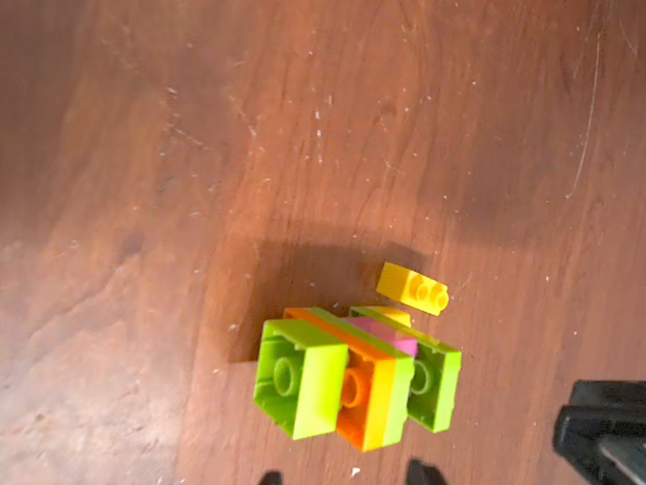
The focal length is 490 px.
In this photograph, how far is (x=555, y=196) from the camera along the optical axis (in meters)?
0.345

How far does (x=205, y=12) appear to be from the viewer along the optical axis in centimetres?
18.6

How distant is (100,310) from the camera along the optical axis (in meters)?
0.185

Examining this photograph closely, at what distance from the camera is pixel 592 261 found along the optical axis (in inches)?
15.52

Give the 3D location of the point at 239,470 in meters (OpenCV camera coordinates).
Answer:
(-0.036, 0.094, 0.230)

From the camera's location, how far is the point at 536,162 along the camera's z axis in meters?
0.325

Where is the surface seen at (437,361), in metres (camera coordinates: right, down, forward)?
(0.048, 0.046, 0.207)

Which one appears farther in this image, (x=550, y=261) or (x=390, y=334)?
(x=550, y=261)

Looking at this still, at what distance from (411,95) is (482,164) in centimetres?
7.1

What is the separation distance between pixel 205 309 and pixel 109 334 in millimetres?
36

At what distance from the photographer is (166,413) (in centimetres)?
20.6

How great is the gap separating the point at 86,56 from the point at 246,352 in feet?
0.409

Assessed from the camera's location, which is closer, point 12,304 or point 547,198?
point 12,304

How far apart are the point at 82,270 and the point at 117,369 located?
1.50 inches

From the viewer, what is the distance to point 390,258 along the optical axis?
260mm

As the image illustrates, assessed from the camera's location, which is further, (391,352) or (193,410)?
(193,410)

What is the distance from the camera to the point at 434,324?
289mm

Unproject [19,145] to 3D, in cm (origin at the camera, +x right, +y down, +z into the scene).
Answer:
(-9.6, -2.9, 16.2)

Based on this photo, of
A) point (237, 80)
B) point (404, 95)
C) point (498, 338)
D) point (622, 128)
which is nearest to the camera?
point (237, 80)

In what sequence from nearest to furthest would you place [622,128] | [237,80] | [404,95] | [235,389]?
[237,80]
[235,389]
[404,95]
[622,128]

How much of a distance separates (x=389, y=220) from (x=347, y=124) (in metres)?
0.054

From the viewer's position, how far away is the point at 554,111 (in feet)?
1.078

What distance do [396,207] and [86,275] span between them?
0.146 metres
